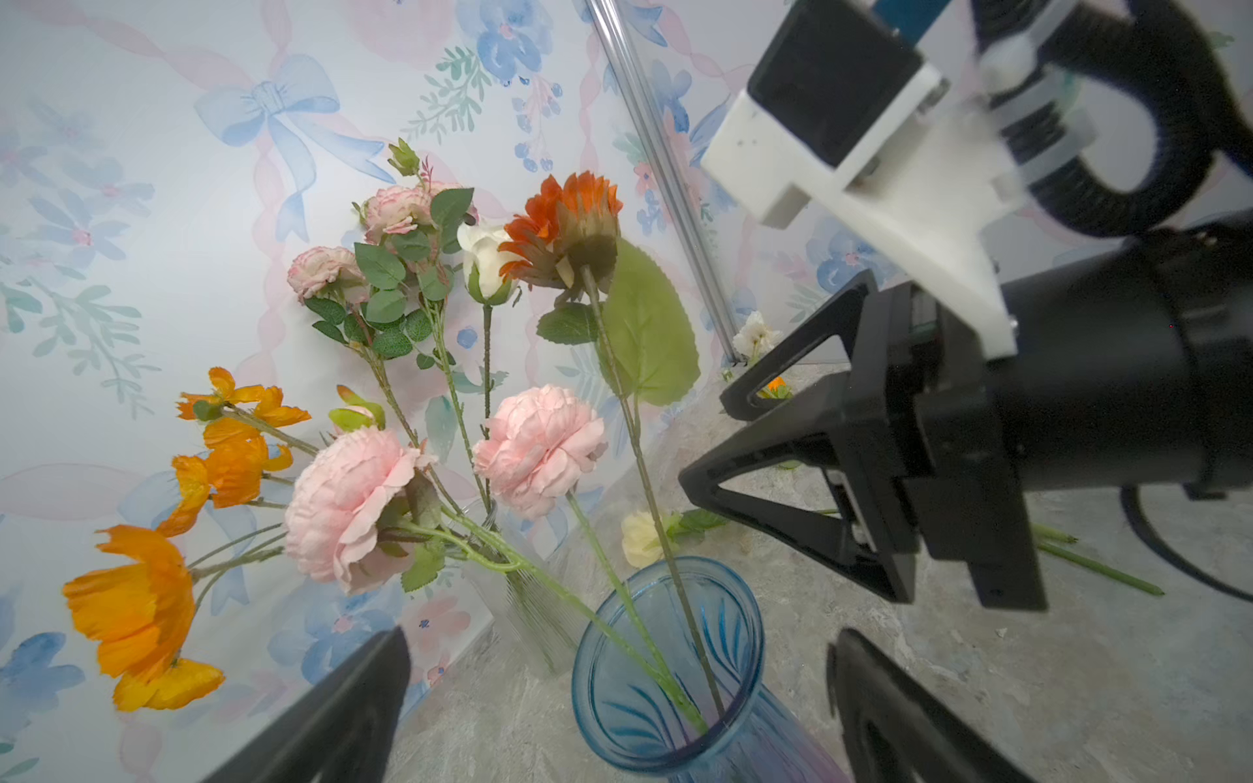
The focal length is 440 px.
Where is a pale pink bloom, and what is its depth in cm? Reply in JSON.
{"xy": [324, 265], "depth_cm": 48.1}
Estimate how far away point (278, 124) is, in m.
0.509
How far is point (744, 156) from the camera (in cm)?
11.5
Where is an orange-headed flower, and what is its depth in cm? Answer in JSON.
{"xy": [563, 235], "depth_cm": 26.9}
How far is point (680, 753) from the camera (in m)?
0.173
